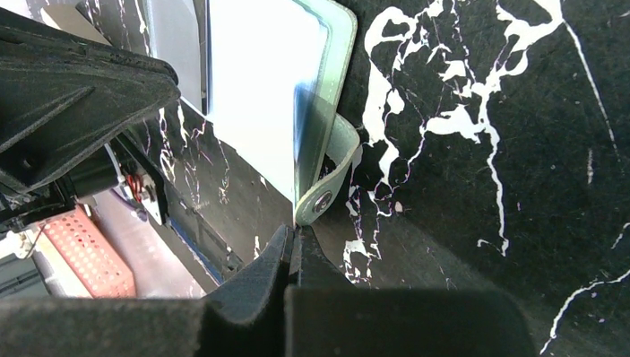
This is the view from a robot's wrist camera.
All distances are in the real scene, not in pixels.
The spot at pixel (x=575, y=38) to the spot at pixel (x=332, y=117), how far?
~9cm.
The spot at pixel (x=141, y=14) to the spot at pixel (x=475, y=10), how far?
~24cm.
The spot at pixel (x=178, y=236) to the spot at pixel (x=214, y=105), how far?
~22cm.
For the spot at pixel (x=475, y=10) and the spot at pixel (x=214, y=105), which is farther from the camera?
The spot at pixel (x=214, y=105).
